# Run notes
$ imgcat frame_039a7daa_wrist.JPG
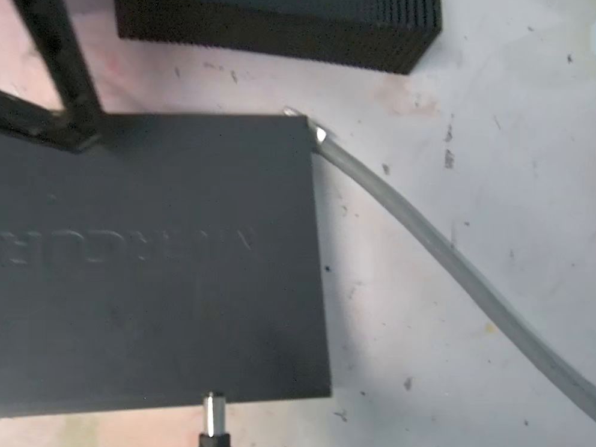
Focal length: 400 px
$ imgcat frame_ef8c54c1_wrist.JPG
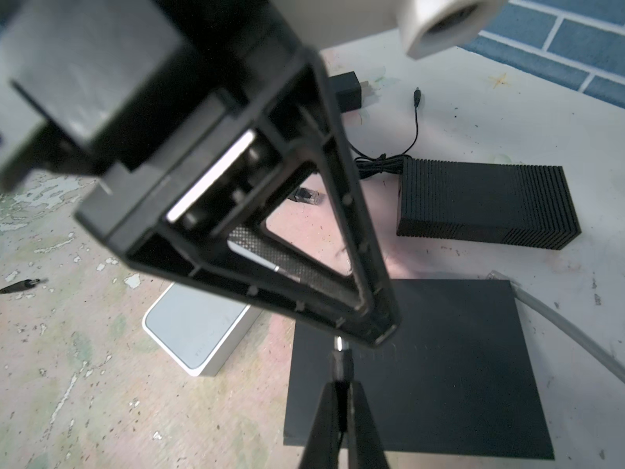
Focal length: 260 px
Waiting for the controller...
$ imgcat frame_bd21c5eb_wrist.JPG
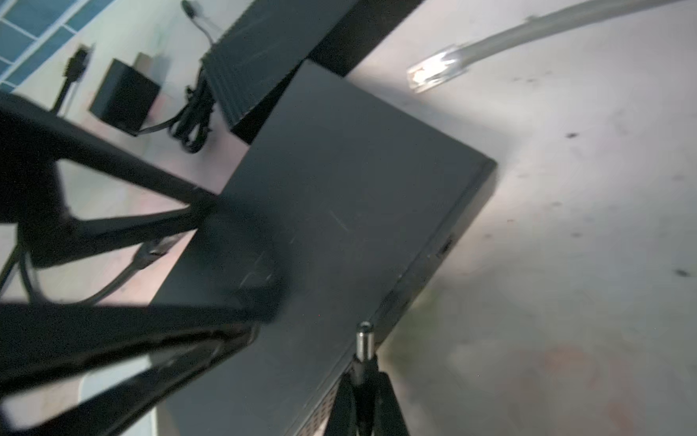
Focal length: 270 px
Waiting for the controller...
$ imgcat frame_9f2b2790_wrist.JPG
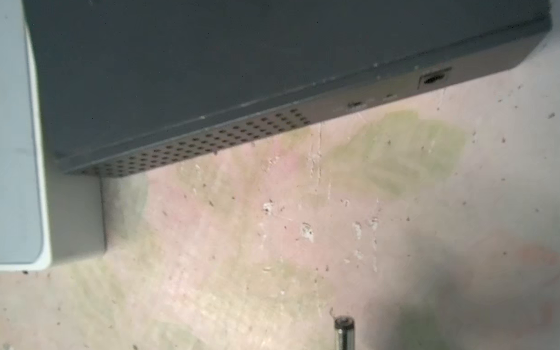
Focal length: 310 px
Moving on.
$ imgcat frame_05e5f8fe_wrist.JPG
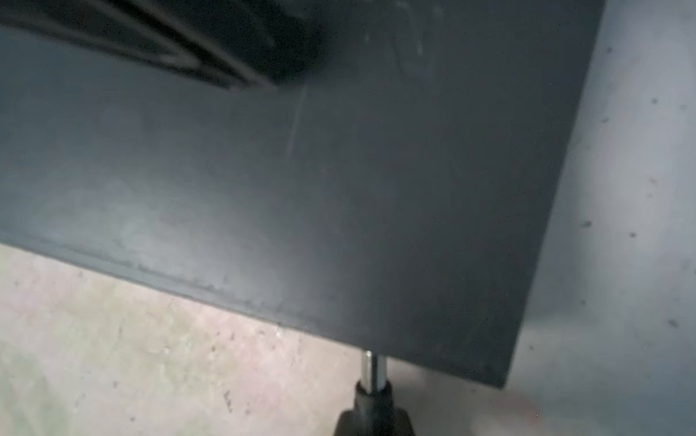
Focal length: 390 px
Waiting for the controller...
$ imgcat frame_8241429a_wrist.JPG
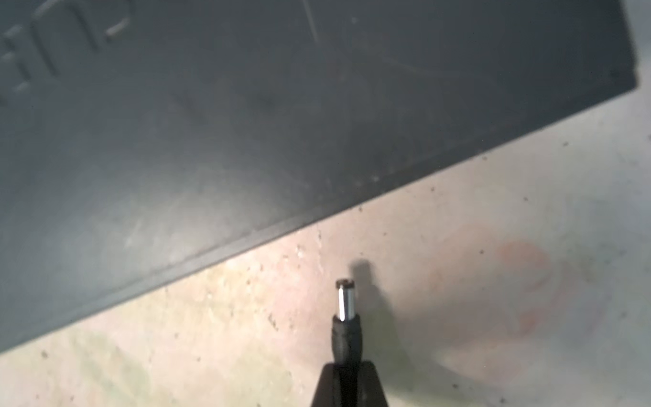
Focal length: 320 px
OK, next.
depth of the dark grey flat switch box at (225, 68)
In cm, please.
6.8 centimeters
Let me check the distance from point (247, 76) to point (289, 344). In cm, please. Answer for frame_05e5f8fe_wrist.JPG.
6.4 centimeters
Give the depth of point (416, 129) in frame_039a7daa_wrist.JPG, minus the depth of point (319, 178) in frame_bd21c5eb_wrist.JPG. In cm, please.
10.4 centimeters
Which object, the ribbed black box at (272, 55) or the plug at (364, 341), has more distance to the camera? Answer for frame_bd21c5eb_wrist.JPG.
the ribbed black box
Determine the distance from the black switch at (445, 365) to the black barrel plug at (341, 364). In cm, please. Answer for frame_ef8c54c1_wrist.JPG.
11.3 centimeters
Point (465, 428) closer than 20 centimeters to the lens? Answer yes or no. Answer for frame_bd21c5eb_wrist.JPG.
yes
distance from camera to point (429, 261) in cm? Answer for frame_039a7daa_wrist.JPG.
20.2 centimeters
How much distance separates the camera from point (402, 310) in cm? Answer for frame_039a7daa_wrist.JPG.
19.2 centimeters
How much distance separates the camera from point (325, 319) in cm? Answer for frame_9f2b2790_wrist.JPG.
11.4 centimeters
